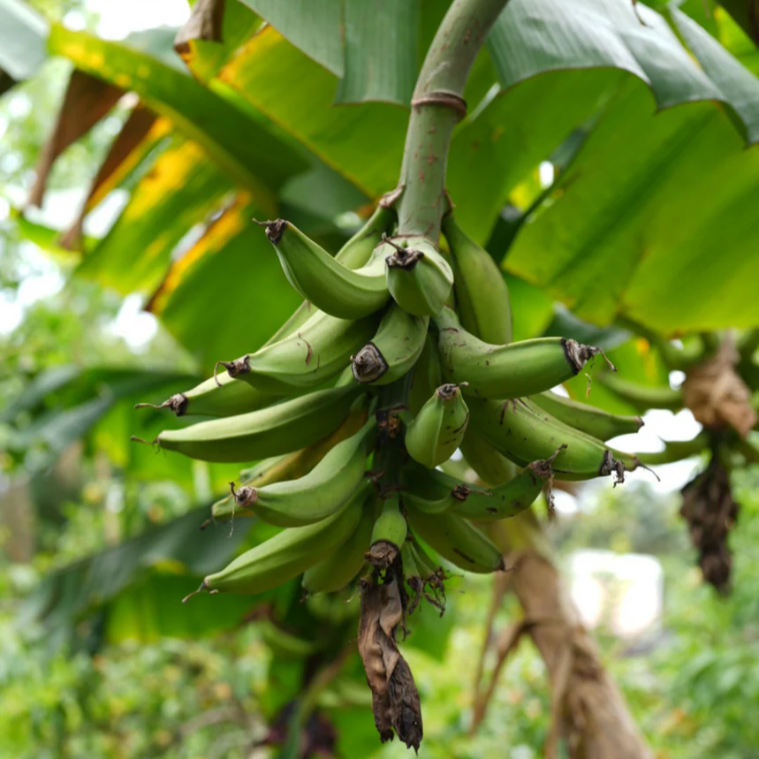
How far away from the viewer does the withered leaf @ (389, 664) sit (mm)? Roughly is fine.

roughly 792mm

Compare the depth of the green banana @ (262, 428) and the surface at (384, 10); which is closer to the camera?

the green banana @ (262, 428)

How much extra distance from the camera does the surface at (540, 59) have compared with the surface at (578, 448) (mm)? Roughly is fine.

roughly 234mm

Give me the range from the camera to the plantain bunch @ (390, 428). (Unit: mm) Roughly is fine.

roughly 889mm

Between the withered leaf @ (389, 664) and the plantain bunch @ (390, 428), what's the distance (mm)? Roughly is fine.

roughly 179mm

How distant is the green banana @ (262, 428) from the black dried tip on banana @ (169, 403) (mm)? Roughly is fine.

roughly 76mm

